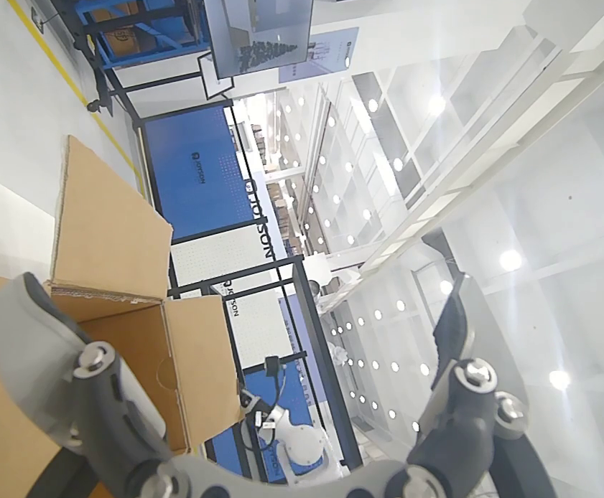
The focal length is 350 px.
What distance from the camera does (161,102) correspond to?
136.32 inches

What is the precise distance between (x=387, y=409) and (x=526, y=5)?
6.70 metres

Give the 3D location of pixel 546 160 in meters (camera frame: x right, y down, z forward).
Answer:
(3.296, -1.195, 4.667)

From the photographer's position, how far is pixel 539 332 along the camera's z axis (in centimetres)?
470.4

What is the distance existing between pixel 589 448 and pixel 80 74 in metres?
6.75

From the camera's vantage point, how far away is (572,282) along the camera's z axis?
440.5 centimetres

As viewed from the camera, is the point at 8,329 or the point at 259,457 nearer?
the point at 8,329

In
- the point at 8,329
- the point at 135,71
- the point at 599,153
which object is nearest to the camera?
the point at 8,329

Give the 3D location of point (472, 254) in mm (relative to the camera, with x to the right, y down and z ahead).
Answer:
(2746, 87, 5583)

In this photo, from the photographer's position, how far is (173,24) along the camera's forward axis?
254.6cm

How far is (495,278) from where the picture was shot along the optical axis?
5247 mm

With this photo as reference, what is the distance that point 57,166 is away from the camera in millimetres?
1765

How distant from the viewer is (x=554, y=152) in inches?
180.87

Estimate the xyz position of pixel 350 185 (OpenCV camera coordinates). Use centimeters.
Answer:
(88.2, -116.7, 642.2)

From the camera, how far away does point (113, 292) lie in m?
0.32

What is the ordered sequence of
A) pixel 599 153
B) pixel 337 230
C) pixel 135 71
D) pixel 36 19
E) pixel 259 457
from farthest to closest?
pixel 337 230 > pixel 599 153 > pixel 135 71 > pixel 36 19 > pixel 259 457

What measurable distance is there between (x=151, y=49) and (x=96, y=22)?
48.9cm

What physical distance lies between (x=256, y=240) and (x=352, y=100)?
11.546 ft

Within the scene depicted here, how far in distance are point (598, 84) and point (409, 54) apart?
2451 millimetres

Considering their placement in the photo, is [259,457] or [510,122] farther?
[510,122]

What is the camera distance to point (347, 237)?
6.63 meters

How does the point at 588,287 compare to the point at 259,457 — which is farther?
the point at 588,287

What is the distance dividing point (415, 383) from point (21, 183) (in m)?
6.55
